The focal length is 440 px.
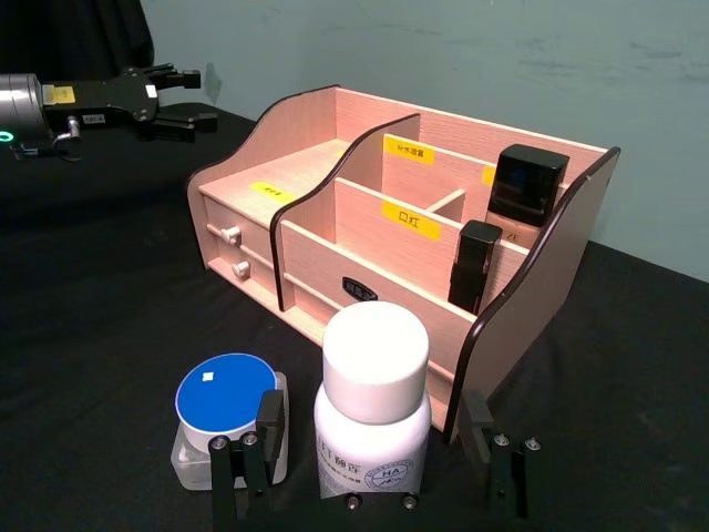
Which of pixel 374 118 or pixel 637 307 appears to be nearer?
pixel 637 307

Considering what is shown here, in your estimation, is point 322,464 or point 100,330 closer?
point 322,464

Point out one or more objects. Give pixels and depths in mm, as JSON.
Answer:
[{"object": "white bottle", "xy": [373, 357], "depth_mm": 136}]

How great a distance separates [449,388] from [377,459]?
0.427 ft

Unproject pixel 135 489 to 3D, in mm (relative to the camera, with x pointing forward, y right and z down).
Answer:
(246, -123, 127)

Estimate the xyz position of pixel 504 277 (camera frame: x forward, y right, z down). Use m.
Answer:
(0.268, 0.094, 0.007)

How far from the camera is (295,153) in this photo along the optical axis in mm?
440

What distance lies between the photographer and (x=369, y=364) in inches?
5.26

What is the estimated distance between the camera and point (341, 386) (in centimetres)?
13.7

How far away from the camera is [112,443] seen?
10.61 inches

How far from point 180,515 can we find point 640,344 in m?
0.34

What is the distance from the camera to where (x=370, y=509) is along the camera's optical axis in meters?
0.10

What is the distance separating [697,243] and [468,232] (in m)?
0.31

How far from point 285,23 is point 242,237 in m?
0.45

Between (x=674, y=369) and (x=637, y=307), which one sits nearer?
(x=674, y=369)

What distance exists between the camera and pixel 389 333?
0.468ft

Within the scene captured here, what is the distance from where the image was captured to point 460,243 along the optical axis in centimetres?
24.1

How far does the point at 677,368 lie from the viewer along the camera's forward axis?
315mm
